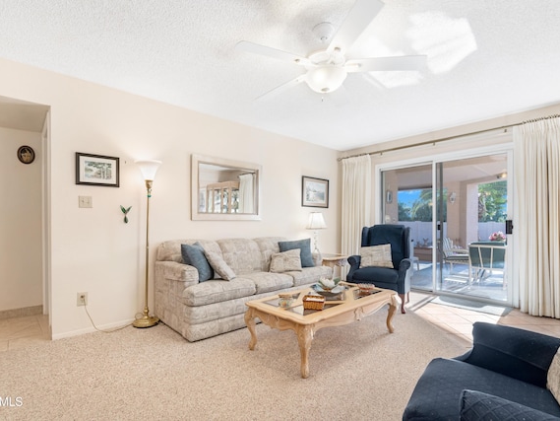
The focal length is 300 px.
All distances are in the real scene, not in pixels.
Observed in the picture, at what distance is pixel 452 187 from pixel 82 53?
16.2ft

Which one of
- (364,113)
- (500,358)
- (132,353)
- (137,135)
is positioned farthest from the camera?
(364,113)

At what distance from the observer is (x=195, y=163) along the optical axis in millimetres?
3710

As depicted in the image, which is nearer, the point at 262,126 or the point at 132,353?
the point at 132,353

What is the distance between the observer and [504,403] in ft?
2.87

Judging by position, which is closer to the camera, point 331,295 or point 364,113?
point 331,295

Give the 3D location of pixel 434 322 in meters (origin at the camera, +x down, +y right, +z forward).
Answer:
(1.24, 1.69, 3.36)

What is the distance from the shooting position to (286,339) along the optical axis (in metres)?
2.76

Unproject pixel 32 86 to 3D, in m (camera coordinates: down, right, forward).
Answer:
(-1.13, -2.25, 2.61)

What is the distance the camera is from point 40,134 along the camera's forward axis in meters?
3.54

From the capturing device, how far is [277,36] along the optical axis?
7.39ft

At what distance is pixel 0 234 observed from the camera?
3282 millimetres

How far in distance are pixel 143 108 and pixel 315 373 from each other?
3.16m

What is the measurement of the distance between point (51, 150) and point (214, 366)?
2.45 meters

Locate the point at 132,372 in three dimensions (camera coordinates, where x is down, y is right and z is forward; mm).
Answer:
(1185, -1086, 2139)

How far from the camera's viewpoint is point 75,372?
2.12 metres

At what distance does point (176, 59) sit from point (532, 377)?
3114 millimetres

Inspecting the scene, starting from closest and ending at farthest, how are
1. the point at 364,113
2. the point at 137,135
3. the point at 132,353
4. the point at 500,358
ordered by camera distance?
the point at 500,358, the point at 132,353, the point at 137,135, the point at 364,113

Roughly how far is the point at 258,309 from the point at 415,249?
3574 millimetres

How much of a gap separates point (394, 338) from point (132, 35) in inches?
135

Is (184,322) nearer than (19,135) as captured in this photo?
Yes

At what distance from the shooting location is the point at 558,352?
1258 mm

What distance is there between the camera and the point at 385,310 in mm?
3773
